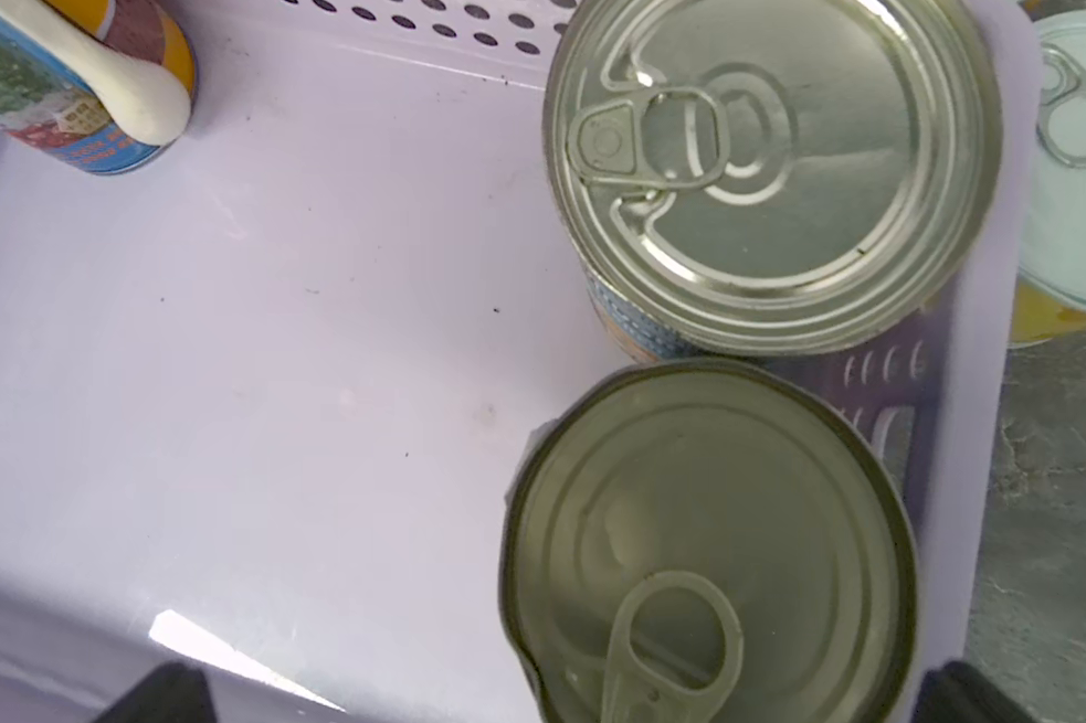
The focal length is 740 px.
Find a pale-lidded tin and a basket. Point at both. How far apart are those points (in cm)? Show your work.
Pale-lidded tin: at (775, 93), depth ≈ 14.3 cm
Basket: at (104, 424), depth ≈ 25.9 cm
Difference in the image plane ≈ 21.4 cm
Depth difference = 25.9 − 14.3 = 11.6 cm
Total distance = √(difference in the image plane² + depth difference²) = √(21.4² + 11.6²) = 24.3 cm
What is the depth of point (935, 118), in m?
0.14
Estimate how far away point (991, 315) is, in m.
0.16
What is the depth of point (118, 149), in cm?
25.8
